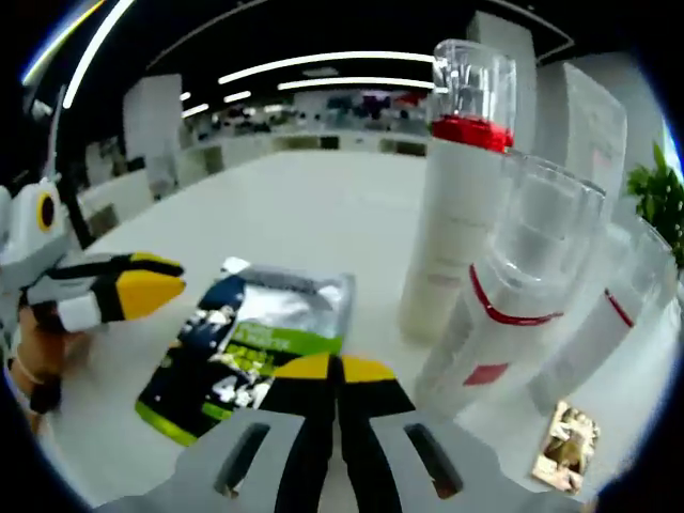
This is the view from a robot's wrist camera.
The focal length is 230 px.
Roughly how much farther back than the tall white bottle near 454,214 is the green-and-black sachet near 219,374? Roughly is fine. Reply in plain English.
The green-and-black sachet near 219,374 is farther from the camera than the tall white bottle near 454,214 by 2 cm.
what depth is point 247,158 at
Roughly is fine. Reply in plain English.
Point 247,158 lies at roughly 236 cm from the camera.
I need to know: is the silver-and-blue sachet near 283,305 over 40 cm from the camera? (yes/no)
no
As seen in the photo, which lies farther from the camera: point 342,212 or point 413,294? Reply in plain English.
Of the two, point 342,212 and point 413,294, the farther is point 342,212.
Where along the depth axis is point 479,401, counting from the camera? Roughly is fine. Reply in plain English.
The z-distance from the camera to point 479,401 is 9 cm.
